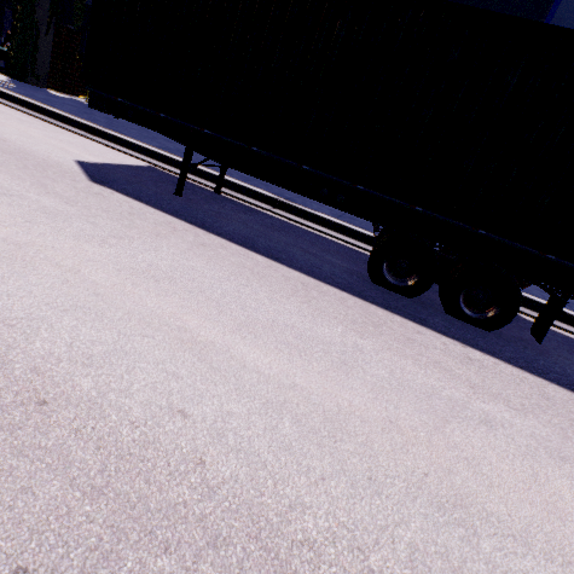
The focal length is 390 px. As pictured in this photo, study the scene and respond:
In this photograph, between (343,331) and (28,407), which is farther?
(343,331)

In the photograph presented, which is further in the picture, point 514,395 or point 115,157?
point 115,157

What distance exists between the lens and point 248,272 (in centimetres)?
433

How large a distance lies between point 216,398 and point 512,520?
174 cm

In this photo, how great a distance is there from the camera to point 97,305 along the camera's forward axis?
2623 mm

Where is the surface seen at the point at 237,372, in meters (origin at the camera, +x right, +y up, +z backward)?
(-0.33, -0.55, -2.52)

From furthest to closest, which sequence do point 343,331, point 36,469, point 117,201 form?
1. point 117,201
2. point 343,331
3. point 36,469

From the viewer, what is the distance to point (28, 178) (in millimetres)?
4615

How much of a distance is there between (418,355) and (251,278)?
1842 millimetres

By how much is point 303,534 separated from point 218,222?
481 centimetres

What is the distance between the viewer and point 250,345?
9.53 feet

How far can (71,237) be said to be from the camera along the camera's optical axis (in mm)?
3483

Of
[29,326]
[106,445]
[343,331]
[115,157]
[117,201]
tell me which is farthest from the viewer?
[115,157]

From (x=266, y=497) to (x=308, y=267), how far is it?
382 centimetres

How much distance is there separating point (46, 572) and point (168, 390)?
100cm

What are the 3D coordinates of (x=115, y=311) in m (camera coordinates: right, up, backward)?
(-1.22, -0.17, -2.64)

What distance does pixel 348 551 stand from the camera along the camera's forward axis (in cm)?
168

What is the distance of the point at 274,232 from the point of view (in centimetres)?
660

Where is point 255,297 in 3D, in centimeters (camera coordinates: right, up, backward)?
(-32, -10, -375)

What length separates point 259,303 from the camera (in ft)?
12.0

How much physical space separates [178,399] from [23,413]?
28.7 inches

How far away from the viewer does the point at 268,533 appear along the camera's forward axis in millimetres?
1605

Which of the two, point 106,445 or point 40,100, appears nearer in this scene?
point 106,445
